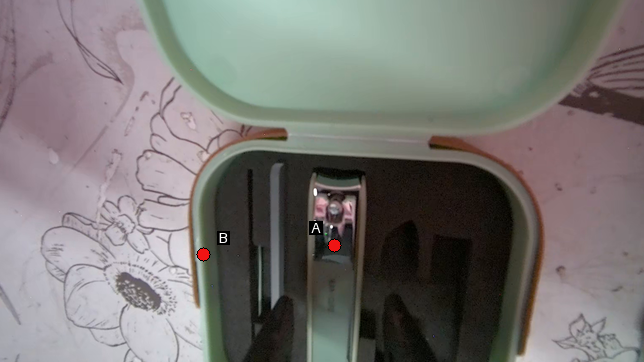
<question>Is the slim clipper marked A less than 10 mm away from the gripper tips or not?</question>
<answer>no</answer>
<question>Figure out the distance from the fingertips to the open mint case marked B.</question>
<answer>50 mm</answer>
